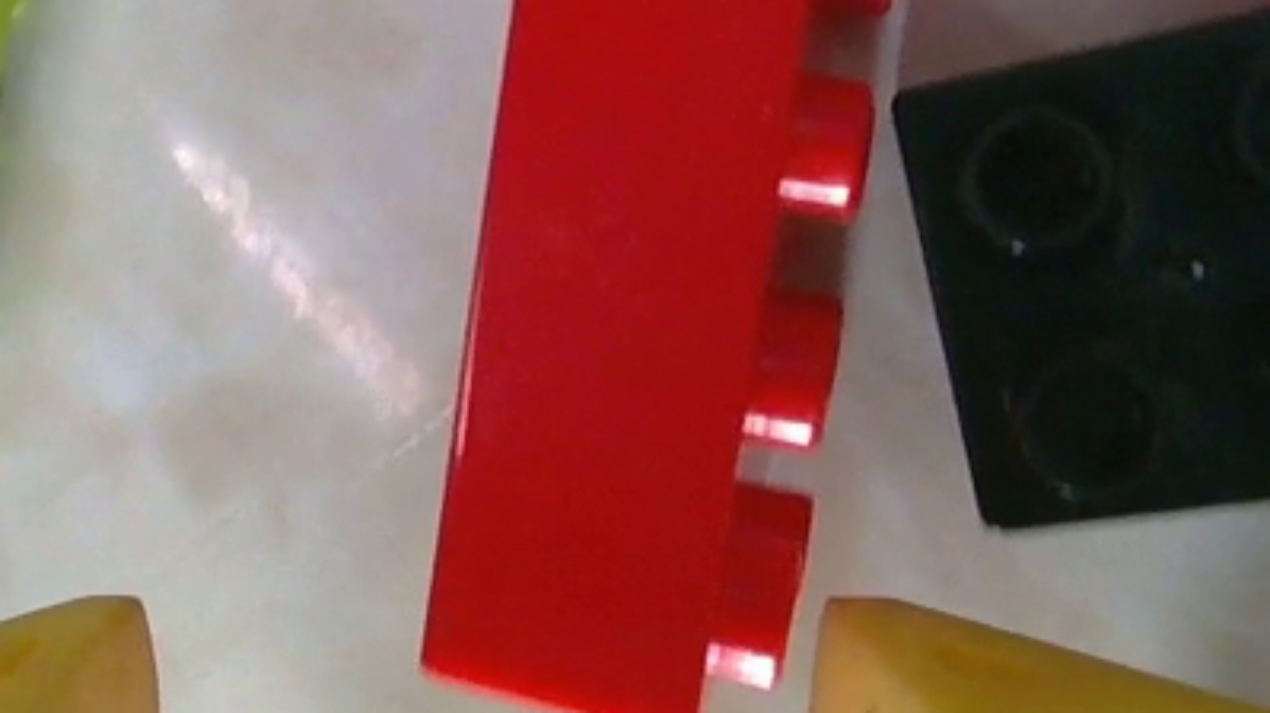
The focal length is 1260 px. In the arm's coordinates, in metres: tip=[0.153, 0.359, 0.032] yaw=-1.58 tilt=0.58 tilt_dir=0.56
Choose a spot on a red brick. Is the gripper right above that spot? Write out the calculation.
Red brick: pixel (638, 240)
Spot straight below the gripper: (486, 661)
Error right in the image ≈ 0.014 m
Error up in the image ≈ 0.032 m
Image right, in the arm's axes = (cos(yaw), sin(yaw)) = (cos(-1.58), sin(-1.58)) = (-0.009, -1.000)
Image up, in the arm's axes = (-sin(yaw), cos(yaw)) = (1.000, -0.009)
Move = error right × image right + error up × image up = 0.014 × (-0.009, -1.000) + 0.032 × (1.000, -0.009) = (0.032, -0.014) m
New position = tip + move = (0.153, 0.359) + (0.032, -0.014) = (0.185, 0.345) m
Length of the move = √(0.032² + (-0.014)²) = 0.035 m
Lined up (within 0.02 m)? 0.035 ≥ 0.02, so no
